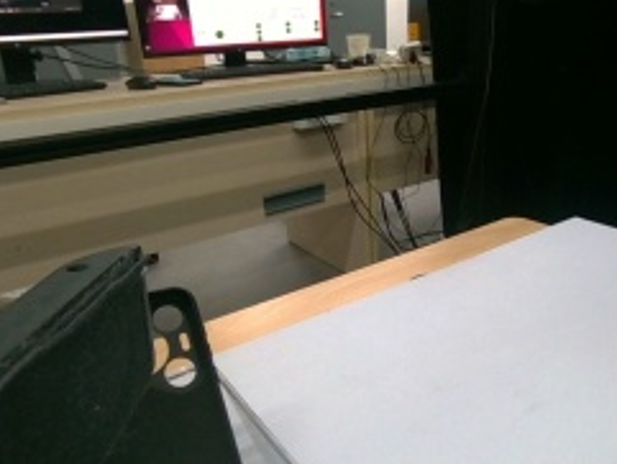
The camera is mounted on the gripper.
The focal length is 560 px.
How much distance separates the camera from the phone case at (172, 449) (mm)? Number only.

307

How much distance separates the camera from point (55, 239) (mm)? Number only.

1415

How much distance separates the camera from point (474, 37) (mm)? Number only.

1474

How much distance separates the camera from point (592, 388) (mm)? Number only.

396

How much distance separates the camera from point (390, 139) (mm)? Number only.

1859

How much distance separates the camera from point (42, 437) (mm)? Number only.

66

